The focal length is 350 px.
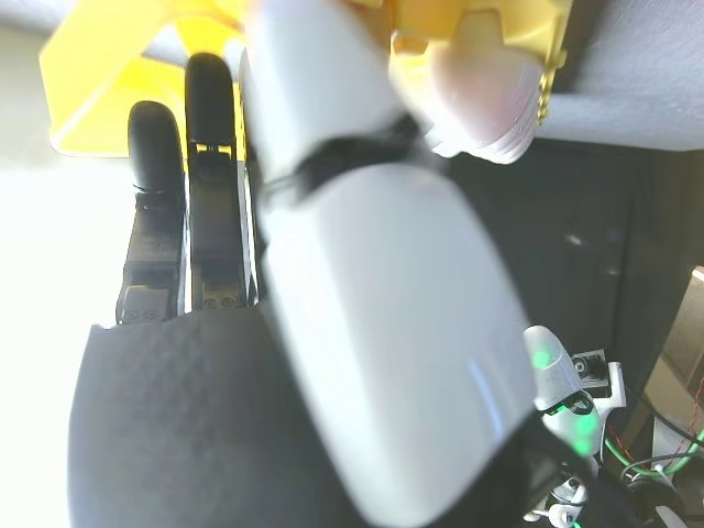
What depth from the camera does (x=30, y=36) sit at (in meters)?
0.240

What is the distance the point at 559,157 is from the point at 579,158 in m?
0.041

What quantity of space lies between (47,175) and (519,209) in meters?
0.716

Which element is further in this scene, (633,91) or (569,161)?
(569,161)

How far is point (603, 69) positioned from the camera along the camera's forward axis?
0.196 metres

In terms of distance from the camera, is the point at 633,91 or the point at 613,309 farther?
the point at 613,309

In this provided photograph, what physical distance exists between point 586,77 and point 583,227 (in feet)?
1.947

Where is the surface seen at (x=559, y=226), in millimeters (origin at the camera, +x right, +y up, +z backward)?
(419, 98, -707)

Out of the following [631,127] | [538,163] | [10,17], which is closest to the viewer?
[10,17]

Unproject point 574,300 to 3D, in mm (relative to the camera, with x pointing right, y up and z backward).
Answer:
(493, -61, -771)

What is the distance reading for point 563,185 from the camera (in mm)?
677

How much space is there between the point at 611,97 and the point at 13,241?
468mm

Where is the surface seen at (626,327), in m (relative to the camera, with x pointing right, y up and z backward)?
(0.638, -0.126, -0.798)

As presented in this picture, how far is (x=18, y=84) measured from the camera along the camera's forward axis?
239mm

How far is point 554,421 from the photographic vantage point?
0.701 feet

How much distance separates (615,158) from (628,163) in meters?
0.032

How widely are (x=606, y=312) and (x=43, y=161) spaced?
99.1 cm

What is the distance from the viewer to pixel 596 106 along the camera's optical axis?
289 millimetres

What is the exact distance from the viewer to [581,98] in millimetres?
272

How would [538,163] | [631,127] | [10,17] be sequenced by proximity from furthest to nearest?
[538,163], [631,127], [10,17]

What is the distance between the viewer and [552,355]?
0.699 feet

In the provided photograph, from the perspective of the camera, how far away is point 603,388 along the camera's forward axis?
31.8 cm

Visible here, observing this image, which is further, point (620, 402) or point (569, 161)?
point (569, 161)
